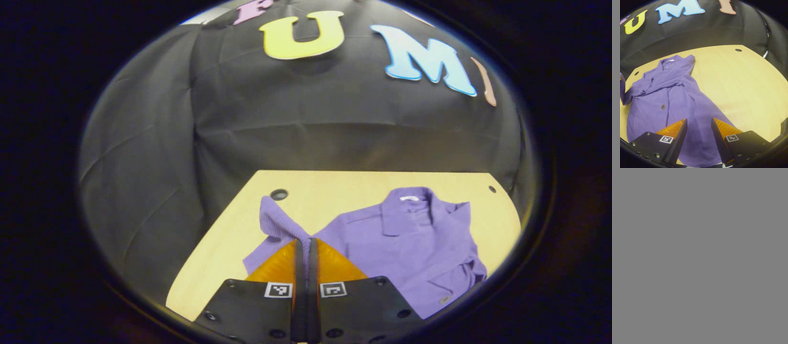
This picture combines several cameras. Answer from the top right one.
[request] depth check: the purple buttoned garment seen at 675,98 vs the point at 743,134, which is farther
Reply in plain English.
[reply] The purple buttoned garment seen at 675,98, by depth.
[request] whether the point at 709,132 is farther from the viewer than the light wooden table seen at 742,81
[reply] No.
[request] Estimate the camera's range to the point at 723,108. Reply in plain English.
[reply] Roughly 20.5 centimeters.
